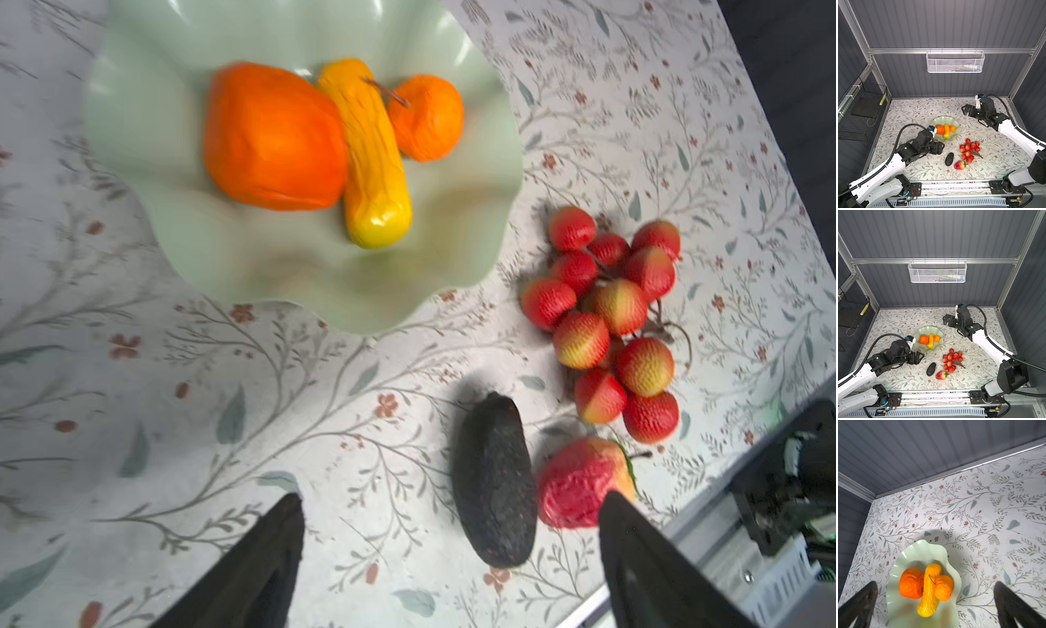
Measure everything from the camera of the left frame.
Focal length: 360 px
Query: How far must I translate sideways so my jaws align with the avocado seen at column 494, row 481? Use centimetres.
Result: 3 centimetres right.
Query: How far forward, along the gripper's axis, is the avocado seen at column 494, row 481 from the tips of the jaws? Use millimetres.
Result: 83 millimetres.
